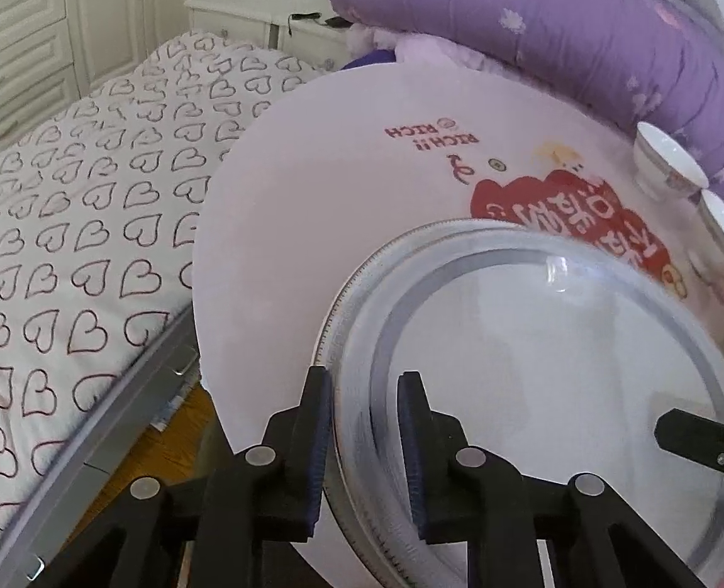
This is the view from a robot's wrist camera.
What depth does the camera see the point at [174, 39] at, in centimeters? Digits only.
110.0
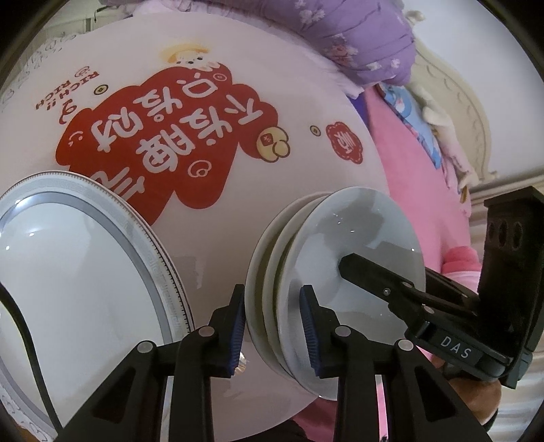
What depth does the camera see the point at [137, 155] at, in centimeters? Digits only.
15.4
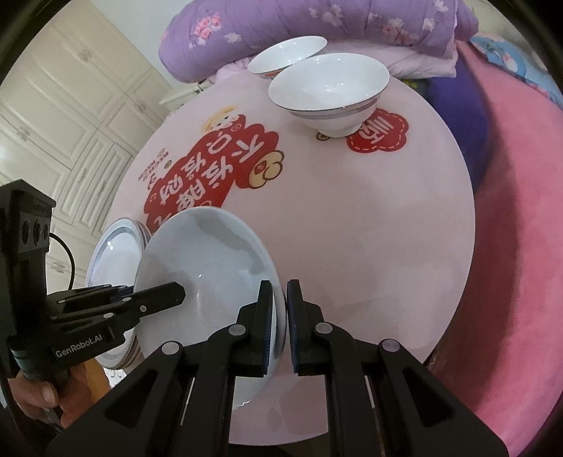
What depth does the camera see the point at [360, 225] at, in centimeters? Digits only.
16.2
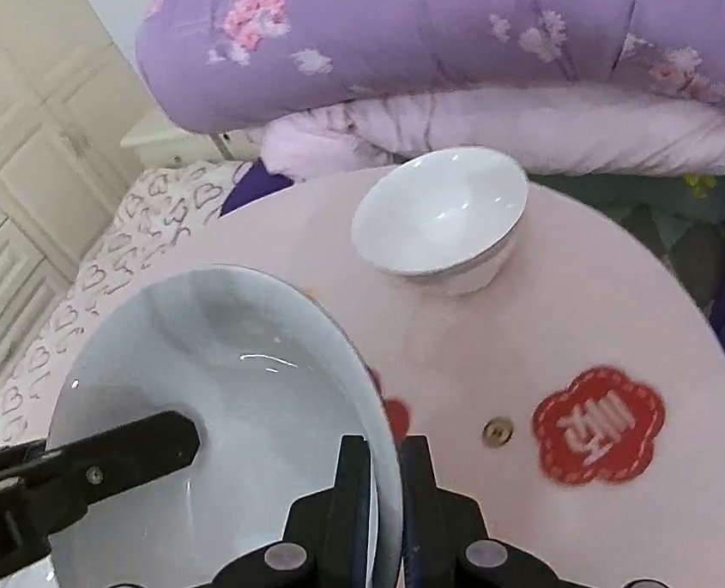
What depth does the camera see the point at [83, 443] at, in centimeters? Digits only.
13.7
